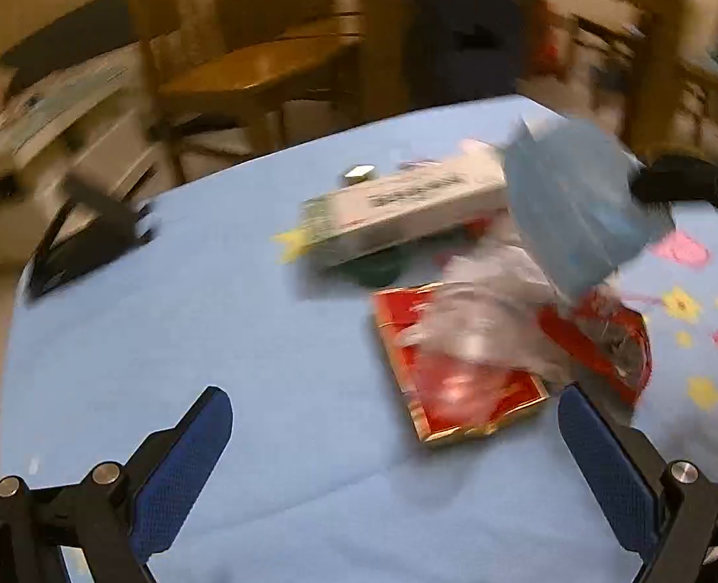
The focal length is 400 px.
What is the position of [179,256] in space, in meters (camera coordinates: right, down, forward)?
(-0.140, -0.026, 0.290)

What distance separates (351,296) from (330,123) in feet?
4.604

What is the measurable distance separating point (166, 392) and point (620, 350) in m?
0.244

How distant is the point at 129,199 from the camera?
124.8cm

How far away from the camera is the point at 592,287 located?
159 millimetres

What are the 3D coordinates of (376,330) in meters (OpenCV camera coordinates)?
(0.010, 0.022, 0.227)

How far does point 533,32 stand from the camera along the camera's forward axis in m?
1.644

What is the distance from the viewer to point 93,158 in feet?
3.472

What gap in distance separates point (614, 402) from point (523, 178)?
122 millimetres

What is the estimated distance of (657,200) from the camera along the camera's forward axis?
0.394 feet

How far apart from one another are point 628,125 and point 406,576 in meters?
1.155

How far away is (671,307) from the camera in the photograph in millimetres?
201

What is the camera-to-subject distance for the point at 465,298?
20.7cm

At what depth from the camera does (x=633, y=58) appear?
748mm

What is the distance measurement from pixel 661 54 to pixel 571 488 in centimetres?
104.6

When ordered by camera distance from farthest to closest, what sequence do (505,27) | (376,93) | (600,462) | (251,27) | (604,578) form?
(505,27)
(251,27)
(376,93)
(604,578)
(600,462)

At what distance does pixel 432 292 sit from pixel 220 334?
0.423 ft

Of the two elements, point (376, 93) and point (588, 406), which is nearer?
point (588, 406)

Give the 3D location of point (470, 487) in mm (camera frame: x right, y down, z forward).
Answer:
(48, 88, 160)

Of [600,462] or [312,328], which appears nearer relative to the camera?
[600,462]

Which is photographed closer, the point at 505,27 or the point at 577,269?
the point at 577,269

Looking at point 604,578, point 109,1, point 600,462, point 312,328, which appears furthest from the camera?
point 109,1

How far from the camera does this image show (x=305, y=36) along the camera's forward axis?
999mm
